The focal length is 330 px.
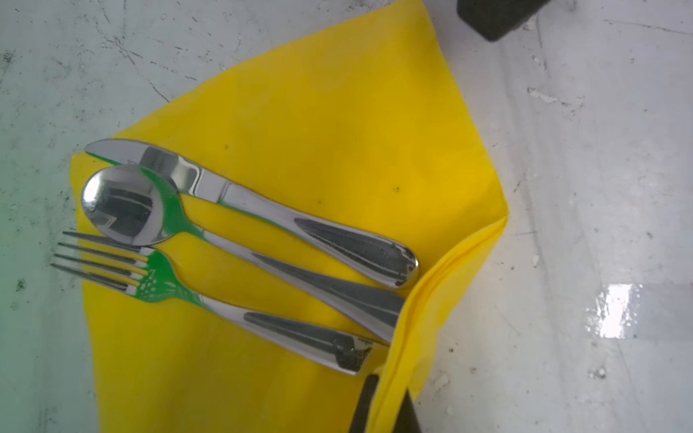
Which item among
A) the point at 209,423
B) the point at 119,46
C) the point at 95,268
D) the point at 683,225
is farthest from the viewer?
the point at 119,46

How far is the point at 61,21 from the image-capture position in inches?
8.91

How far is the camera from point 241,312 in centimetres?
15.4

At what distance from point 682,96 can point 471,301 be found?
11.2cm

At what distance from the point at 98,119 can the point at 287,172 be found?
0.406ft

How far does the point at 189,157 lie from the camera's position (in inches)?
6.95

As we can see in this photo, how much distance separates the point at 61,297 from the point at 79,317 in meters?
0.016

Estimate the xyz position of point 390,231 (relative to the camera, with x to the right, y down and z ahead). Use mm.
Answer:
(19, 6, 138)

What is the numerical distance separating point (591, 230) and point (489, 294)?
45 millimetres

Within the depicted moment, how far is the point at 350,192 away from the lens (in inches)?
5.78

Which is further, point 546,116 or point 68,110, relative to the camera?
point 68,110

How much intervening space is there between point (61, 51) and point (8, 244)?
0.109 m

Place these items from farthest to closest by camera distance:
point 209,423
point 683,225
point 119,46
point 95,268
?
point 119,46
point 95,268
point 209,423
point 683,225

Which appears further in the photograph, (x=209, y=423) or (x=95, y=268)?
(x=95, y=268)

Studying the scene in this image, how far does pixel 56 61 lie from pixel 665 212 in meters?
0.323

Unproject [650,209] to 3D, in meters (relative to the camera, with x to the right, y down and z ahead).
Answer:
(0.114, -0.002, 0.112)

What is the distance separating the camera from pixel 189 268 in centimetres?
16.7

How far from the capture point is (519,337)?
119 millimetres

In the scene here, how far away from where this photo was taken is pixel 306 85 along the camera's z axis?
0.160 metres

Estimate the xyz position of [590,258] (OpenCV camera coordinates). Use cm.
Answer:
(9.2, 1.5, 11.6)

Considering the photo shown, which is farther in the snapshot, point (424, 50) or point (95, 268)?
point (95, 268)

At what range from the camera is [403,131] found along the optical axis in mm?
143

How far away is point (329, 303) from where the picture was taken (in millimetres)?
143
